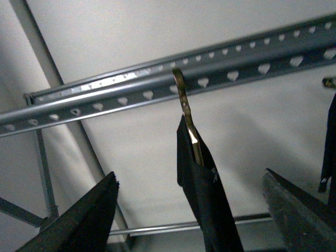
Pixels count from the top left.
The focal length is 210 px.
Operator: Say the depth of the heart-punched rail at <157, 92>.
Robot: That's 358 mm.
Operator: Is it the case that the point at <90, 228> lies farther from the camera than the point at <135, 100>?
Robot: no
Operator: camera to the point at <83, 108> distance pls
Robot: Estimated at 382 mm.
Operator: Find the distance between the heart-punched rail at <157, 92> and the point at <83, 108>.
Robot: It comes to 142 mm.
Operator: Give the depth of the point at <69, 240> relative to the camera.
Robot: That's 61 mm.
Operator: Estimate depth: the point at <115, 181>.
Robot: Around 98 mm.
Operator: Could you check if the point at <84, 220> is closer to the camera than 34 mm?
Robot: no
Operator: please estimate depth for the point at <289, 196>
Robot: The point at <289, 196> sits about 79 mm away.
